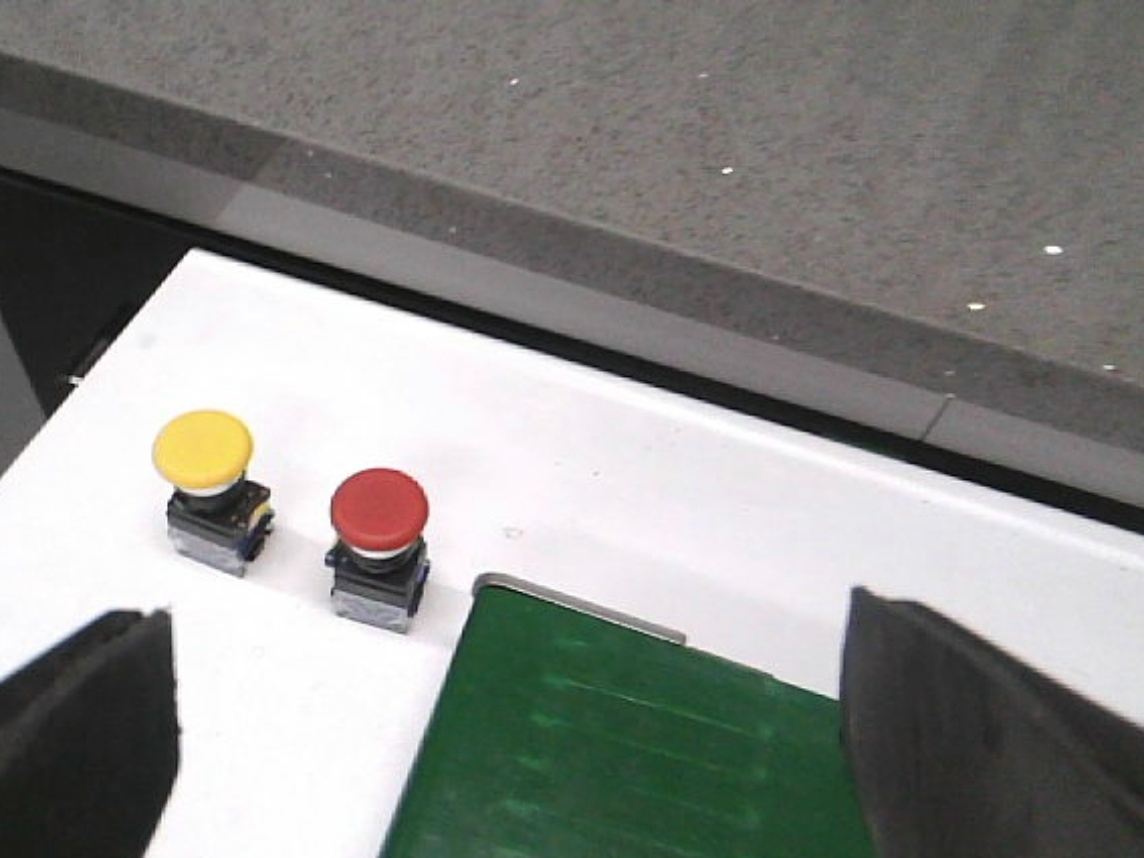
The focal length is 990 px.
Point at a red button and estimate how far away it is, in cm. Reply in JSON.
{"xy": [378, 503], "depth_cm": 38.7}
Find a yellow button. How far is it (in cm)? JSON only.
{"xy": [204, 449], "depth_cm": 39.5}
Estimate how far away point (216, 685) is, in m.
0.413
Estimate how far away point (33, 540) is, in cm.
44.6
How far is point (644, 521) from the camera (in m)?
0.485
